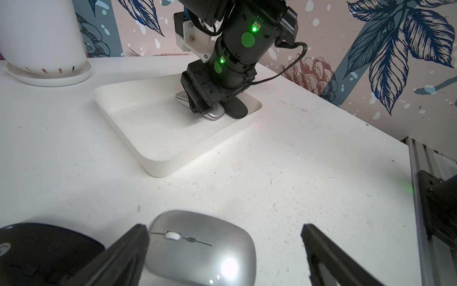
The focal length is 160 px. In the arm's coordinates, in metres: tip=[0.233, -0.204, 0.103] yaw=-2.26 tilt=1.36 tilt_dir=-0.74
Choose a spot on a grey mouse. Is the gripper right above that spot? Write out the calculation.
Grey mouse: pixel (200, 250)
Where the gripper would land: (207, 269)
Gap right in the image ≈ -0.008 m
Gap up in the image ≈ 0.013 m
Image right, in the arm's axes = (cos(yaw), sin(yaw)) = (cos(-2.26), sin(-2.26)) = (-0.636, -0.772)
Image up, in the arm's axes = (-sin(yaw), cos(yaw)) = (0.772, -0.636)
Move = gap right × image right + gap up × image up = -0.008 × (-0.636, -0.772) + 0.013 × (0.772, -0.636) = (0.015, -0.002) m
Goal = tip + move = (0.233, -0.204) + (0.015, -0.002) = (0.248, -0.206) m
Distance to move = √(0.015² + (-0.002)²) = 0.015 m
Lined up (within 0.02 m)? 0.015 < 0.02, so yes
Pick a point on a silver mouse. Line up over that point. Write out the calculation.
Silver mouse: pixel (213, 116)
Where the gripper would land: (207, 269)
Gap right in the image ≈ -0.009 m (measured in the arm's xy plane; from this camera angle, the point appears right of the landing spot)
Gap up in the image ≈ 0.237 m
Image right, in the arm's axes = (cos(yaw), sin(yaw)) = (cos(-2.26), sin(-2.26)) = (-0.636, -0.772)
Image up, in the arm's axes = (-sin(yaw), cos(yaw)) = (0.772, -0.636)
Move = gap right × image right + gap up × image up = -0.009 × (-0.636, -0.772) + 0.237 × (0.772, -0.636) = (0.189, -0.144) m
Goal = tip + move = (0.233, -0.204) + (0.189, -0.144) = (0.422, -0.348) m
Distance to move = √(0.189² + (-0.144)²) = 0.238 m
Lined up before the move (within 0.02 m)? 0.238 ≥ 0.02, so no
